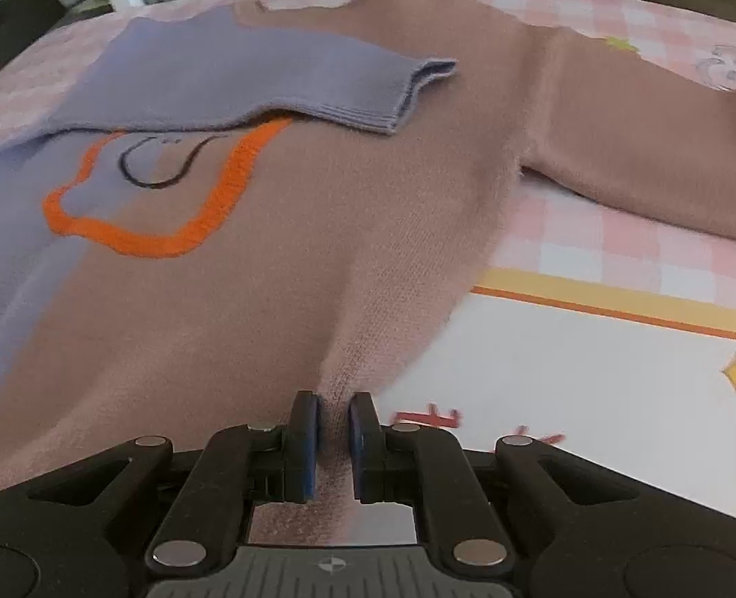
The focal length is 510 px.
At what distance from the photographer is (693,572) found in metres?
0.047

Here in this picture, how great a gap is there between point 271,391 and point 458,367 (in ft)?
0.213

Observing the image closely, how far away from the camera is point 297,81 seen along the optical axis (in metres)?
0.276

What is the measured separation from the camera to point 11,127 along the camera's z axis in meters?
0.387

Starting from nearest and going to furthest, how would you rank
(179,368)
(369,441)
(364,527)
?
(369,441) < (364,527) < (179,368)

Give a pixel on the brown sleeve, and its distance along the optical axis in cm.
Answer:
(722,156), 20.2 cm

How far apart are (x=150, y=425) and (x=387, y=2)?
324 millimetres

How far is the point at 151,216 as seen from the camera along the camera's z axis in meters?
0.235

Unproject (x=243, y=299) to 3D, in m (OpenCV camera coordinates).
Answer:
(-0.045, 0.000, 0.182)

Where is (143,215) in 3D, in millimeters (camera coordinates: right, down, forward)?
(-113, -42, 237)

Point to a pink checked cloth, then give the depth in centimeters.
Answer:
[654, 252], 18.8 centimeters

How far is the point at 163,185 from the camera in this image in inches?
9.77

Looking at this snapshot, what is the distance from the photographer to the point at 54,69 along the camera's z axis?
0.451m

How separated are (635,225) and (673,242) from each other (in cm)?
1.9

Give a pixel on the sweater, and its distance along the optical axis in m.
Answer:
[223,211], 0.229 m

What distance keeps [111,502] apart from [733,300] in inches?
8.42

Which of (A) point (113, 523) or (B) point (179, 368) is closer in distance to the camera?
(A) point (113, 523)

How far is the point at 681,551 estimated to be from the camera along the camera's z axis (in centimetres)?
5.2

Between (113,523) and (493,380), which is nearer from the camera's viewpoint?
(113,523)

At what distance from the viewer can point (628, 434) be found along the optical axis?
149 mm
